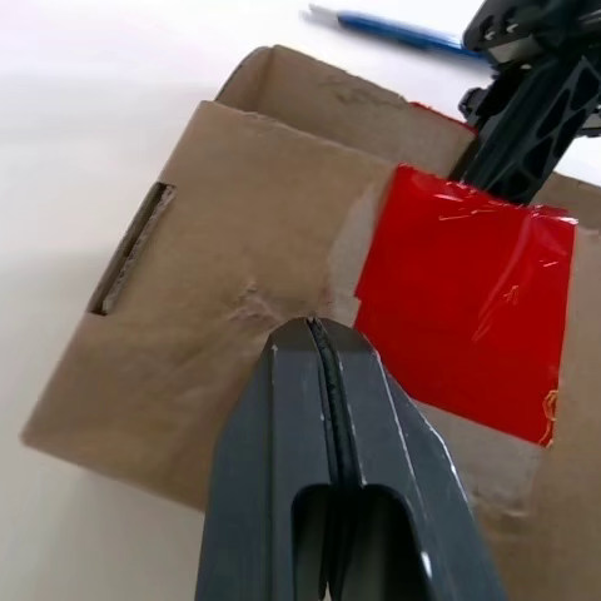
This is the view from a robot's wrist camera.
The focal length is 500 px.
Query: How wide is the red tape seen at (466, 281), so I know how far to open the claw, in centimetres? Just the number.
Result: 4.4
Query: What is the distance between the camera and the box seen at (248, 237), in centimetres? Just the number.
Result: 10.6
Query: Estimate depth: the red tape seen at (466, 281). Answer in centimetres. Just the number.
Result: 10.4
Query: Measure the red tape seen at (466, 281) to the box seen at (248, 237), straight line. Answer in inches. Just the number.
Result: 1.9
